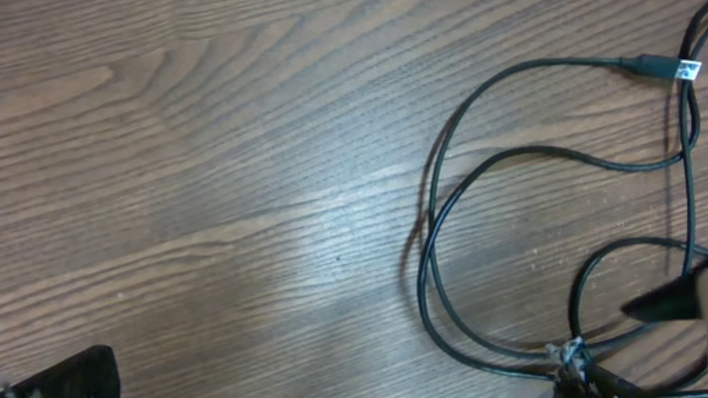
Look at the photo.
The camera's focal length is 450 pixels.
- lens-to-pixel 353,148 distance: 30.4 cm.
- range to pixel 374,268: 29.4 cm.
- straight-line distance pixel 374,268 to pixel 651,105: 24.0 cm.
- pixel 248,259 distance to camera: 28.5 cm.
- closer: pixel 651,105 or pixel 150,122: Pixel 150,122.
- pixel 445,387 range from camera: 28.9 cm.
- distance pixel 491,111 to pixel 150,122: 23.1 cm.
